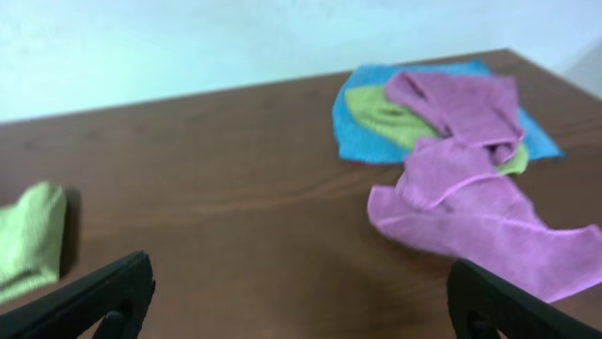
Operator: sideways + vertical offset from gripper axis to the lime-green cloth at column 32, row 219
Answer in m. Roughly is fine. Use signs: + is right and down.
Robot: [-0.32, 0.13]
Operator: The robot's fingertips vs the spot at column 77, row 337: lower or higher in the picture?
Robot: higher
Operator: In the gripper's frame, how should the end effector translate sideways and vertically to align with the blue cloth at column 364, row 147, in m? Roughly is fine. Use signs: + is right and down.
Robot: [0.10, 0.09]
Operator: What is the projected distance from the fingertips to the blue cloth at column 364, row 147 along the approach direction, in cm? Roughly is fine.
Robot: 35
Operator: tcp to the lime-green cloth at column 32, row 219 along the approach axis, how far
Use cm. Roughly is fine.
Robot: 23
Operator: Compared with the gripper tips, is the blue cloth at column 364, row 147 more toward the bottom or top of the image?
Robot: top
